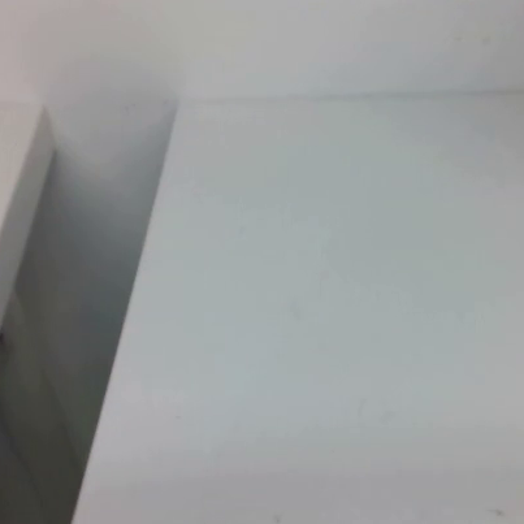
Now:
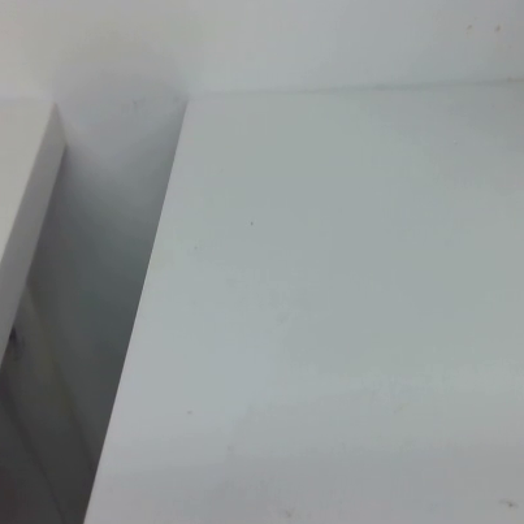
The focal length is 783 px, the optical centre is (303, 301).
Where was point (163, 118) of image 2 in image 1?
[154, 125]
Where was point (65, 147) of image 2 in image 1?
[54, 153]
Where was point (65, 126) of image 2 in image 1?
[55, 131]
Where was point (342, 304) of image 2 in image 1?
[333, 312]
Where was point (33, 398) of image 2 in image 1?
[18, 405]
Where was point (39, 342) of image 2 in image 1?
[26, 348]
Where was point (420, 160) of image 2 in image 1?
[411, 169]
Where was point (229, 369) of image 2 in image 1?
[219, 375]
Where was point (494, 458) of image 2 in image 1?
[484, 466]
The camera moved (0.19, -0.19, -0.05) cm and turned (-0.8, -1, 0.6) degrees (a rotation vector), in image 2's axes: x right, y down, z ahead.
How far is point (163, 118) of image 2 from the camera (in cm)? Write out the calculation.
Match in image 1: (154, 125)
Lens distortion: small
Corrected for the turn = (154, 125) rotated by (0.8, 1, -0.6) degrees = (166, 116)
Disparity in x = 166 − 163 = 3 px, too small to triangulate
Estimated depth ≈ 61.7 cm
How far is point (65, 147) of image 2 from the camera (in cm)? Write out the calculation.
Match in image 1: (54, 153)
Lens distortion: small
Corrected for the turn = (54, 153) rotated by (0.8, 1, -0.6) degrees = (67, 145)
Disparity in x = 67 − 65 = 2 px, too small to triangulate
Estimated depth ≈ 62.9 cm
